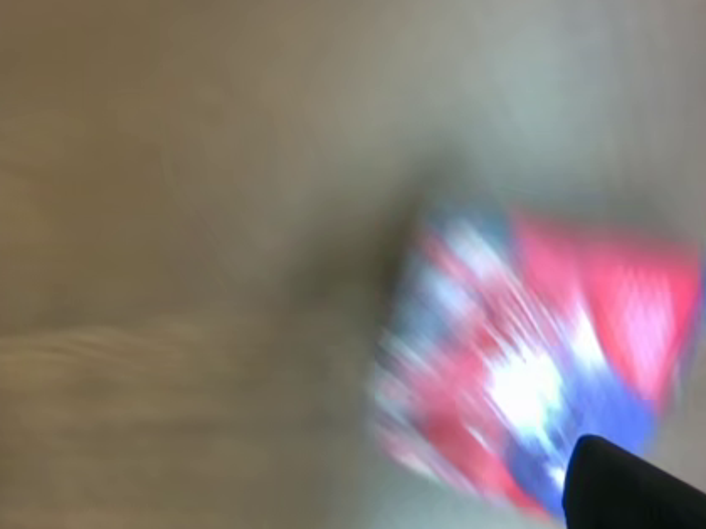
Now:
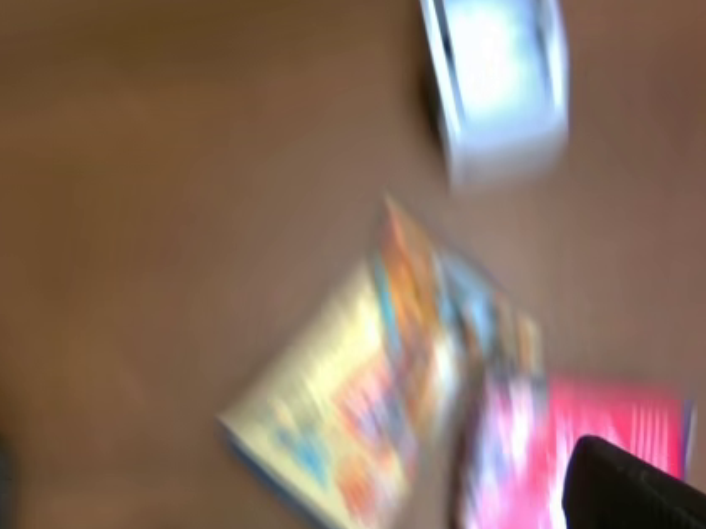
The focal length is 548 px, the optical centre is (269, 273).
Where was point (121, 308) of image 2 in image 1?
[50, 148]
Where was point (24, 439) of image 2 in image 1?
out of view
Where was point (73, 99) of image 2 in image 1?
out of view
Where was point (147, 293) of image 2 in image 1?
[75, 129]
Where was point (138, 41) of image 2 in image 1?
out of view
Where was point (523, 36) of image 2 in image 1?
out of view
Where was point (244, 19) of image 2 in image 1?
out of view
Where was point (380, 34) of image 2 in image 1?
out of view
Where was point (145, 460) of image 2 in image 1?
[89, 317]
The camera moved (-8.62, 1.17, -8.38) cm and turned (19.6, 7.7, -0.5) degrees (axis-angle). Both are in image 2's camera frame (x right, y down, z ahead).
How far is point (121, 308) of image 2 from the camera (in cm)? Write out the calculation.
Same point in image 1: (50, 148)
Lens distortion: small
Without the rotation = (50, 148) rotated by (-19.6, -7.7, 0.5) degrees = (-35, 334)
Shift in x = -35 - 121 = -156 px
Pixels from centre = -35 - 269 = -304 px
Depth = (focal length · move right - pixels from centre · move ahead) / shift = (548 · (-8.62) - (-304) · (-8.38)) / (-156) = (-4723.76 - 2547.52) / (-156) = -7271.28 / (-156) = 46.6 cm
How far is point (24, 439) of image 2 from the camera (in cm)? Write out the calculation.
Same point in image 1: out of view, so can't triangulate
Depth by eye ≈ 45.0 cm
